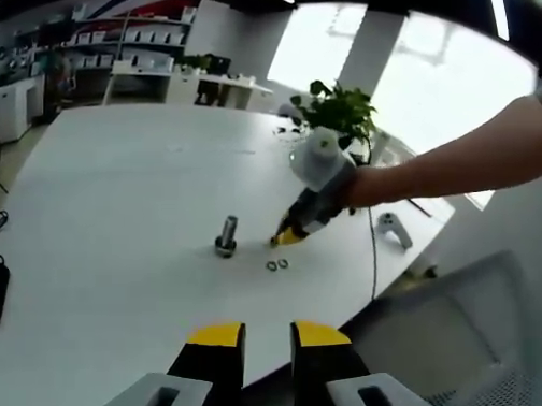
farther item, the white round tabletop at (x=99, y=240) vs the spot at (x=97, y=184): spot at (x=97, y=184)
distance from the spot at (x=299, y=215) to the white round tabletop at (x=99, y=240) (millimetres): 330
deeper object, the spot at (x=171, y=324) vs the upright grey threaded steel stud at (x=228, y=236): upright grey threaded steel stud at (x=228, y=236)
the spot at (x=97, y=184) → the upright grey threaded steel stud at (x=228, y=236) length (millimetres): 321
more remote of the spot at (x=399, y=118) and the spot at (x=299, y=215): spot at (x=399, y=118)
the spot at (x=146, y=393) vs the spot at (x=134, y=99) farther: spot at (x=134, y=99)
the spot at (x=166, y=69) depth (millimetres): 2523
